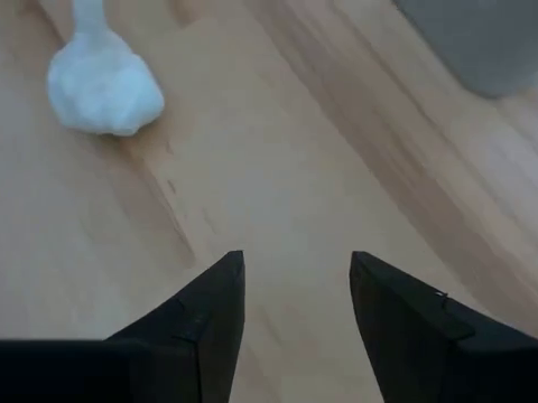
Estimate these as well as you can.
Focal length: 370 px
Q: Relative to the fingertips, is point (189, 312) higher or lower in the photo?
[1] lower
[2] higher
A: 1
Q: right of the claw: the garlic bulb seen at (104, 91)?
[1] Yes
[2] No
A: 2
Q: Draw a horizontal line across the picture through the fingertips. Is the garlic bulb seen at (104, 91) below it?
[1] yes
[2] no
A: 2
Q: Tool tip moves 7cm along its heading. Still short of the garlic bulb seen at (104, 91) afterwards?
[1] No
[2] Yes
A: 2
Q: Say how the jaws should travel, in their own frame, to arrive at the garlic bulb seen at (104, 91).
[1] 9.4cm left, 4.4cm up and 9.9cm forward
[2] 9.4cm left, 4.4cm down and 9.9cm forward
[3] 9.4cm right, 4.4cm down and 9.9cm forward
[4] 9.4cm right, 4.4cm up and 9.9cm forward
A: 1
